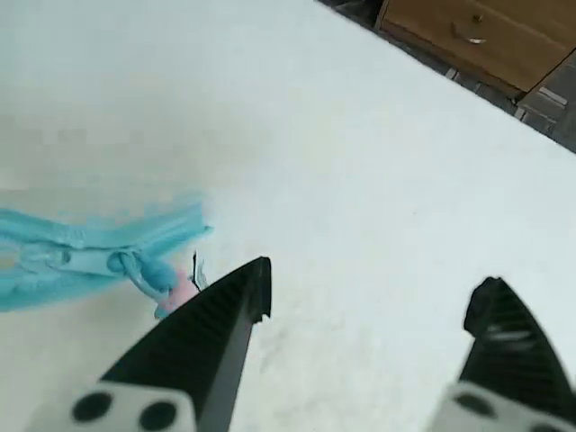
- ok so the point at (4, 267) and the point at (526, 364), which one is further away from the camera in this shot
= point at (4, 267)
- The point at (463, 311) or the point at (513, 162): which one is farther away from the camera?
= point at (513, 162)
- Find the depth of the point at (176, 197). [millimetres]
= 332
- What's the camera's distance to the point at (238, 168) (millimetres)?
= 347
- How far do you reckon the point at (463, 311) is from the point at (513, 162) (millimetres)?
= 154
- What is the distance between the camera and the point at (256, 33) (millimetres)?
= 400
